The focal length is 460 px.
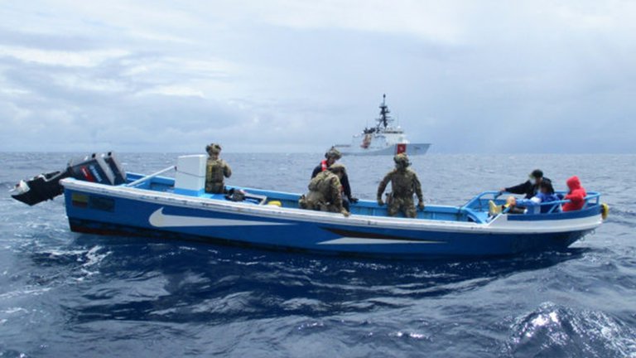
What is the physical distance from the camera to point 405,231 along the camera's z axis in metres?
9.23

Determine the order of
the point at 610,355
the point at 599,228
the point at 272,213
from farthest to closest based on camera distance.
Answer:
the point at 599,228
the point at 272,213
the point at 610,355

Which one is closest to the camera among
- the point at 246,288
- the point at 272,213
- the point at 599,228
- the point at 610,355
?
the point at 610,355

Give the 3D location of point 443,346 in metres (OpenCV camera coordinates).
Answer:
(1.50, 2.01, 5.54)

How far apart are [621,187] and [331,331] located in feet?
97.1

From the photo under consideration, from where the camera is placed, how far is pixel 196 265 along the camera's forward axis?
28.2 feet

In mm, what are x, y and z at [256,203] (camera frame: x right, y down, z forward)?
(-1466, 580, 10984)

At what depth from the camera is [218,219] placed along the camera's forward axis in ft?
30.3

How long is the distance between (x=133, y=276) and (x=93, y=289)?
0.75 meters

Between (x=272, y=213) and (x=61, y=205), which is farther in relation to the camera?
(x=61, y=205)

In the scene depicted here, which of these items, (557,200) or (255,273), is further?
(557,200)

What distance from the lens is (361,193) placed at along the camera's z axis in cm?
2412

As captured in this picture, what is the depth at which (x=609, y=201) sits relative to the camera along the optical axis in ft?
69.1

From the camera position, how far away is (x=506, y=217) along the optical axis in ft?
31.1

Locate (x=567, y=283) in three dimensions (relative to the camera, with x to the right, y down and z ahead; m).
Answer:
(4.32, 1.81, 8.00)

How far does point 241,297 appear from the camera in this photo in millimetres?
7039

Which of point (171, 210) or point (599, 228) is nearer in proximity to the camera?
point (171, 210)

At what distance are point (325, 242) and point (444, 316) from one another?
10.7ft

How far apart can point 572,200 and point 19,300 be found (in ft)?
34.6

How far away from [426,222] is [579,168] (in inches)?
2368

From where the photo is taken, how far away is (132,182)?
11.1 meters

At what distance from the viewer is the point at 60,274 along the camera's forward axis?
8.08m

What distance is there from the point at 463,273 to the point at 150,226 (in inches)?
247
